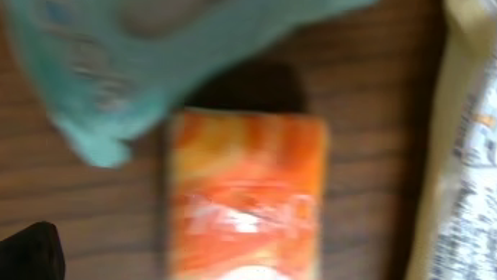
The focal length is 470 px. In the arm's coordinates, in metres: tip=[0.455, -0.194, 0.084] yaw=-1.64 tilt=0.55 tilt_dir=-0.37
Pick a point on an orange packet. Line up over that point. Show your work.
Orange packet: at (245, 179)
Going straight down, the gripper lands at: (245, 203)
Gap right in the image ≈ 0.000 m
Gap up in the image ≈ 0.008 m
Image right, in the arm's axes = (cos(yaw), sin(yaw)) = (cos(-1.64), sin(-1.64)) = (-0.069, -0.998)
Image up, in the arm's axes = (-sin(yaw), cos(yaw)) = (0.998, -0.069)
Move = gap right × image right + gap up × image up = 0.000 × (-0.069, -0.998) + 0.008 × (0.998, -0.069) = (0.008, -0.001) m
Goal = tip + move = (0.455, -0.194) + (0.008, -0.001) = (0.463, -0.195) m
Length of the move = √(0.008² + (-0.001)²) = 0.008 m
Lined up already (within 0.02 m)? 0.008 < 0.02, so yes
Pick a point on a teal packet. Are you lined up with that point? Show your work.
Teal packet: at (124, 33)
Going straight down, the gripper lands at: (245, 203)
Gap right in the image ≈ -0.037 m
Gap up in the image ≈ 0.053 m
Image right, in the arm's axes = (cos(yaw), sin(yaw)) = (cos(-1.64), sin(-1.64)) = (-0.069, -0.998)
Image up, in the arm's axes = (-sin(yaw), cos(yaw)) = (0.998, -0.069)
Move = gap right × image right + gap up × image up = -0.037 × (-0.069, -0.998) + 0.053 × (0.998, -0.069) = (0.055, 0.033) m
Goal = tip + move = (0.455, -0.194) + (0.055, 0.033) = (0.510, -0.161) m
Length of the move = √(0.055² + 0.033²) = 0.064 m
Lined up (within 0.02 m)? 0.064 ≥ 0.02, so no
